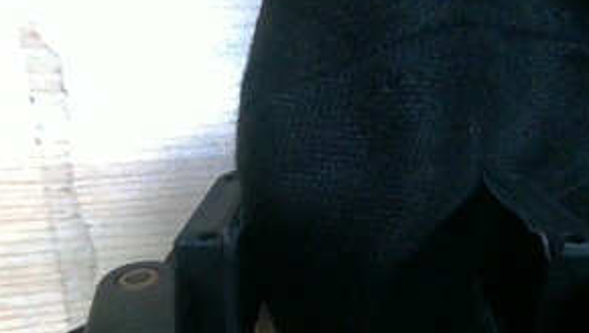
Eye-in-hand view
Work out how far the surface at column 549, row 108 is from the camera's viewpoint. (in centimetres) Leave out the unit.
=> 11.6
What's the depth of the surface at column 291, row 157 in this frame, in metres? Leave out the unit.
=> 0.077
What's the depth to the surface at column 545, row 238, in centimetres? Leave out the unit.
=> 6.9
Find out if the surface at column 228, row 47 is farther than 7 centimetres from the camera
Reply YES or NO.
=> YES.
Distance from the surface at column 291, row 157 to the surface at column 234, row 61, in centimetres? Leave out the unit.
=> 5.3
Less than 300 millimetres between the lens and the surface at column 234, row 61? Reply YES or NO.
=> YES.
